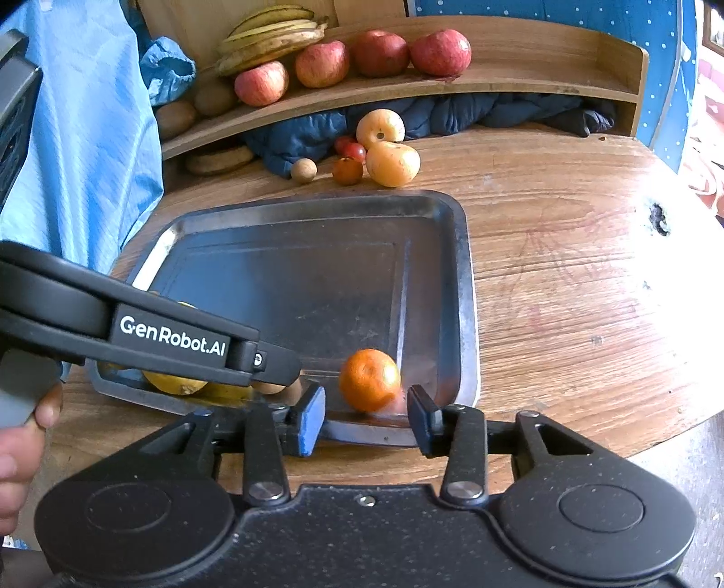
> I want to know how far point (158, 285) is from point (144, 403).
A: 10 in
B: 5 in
B
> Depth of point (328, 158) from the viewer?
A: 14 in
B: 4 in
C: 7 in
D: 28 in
A
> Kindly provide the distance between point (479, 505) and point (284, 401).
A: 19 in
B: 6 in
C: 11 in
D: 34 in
B
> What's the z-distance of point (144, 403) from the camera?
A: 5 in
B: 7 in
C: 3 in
B
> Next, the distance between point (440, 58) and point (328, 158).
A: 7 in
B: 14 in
A
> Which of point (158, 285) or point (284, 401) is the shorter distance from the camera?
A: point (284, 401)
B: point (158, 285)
A
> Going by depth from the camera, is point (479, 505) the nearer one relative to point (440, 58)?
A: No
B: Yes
B
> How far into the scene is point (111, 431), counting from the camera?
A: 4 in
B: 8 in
B
